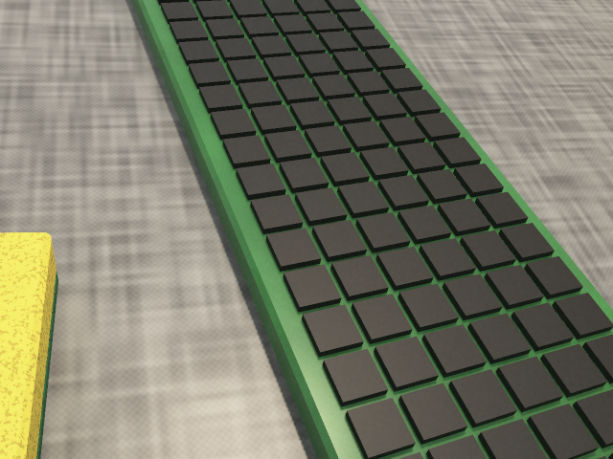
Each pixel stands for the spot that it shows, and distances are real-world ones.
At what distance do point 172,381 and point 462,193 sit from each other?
143 millimetres

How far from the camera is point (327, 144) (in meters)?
0.300

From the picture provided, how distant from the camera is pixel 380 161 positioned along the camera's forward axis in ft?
0.976

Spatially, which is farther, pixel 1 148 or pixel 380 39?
pixel 380 39

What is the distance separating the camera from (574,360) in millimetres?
238

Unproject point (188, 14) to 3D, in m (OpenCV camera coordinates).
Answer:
(-0.062, -0.112, 0.356)

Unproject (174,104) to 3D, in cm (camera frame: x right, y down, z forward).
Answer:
(-6.2, -5.9, 32.5)

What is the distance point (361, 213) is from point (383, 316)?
5.2 centimetres

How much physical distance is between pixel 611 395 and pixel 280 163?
15.2 centimetres

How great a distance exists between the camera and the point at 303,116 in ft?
1.021

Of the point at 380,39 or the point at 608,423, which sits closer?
the point at 608,423

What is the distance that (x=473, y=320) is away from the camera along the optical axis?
24.7 centimetres

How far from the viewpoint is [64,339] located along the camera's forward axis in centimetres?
23.2

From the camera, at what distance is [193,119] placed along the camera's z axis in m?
0.303

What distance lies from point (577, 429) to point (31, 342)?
0.171 metres

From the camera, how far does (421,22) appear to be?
1.394 feet

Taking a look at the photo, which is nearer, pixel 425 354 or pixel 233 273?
pixel 425 354
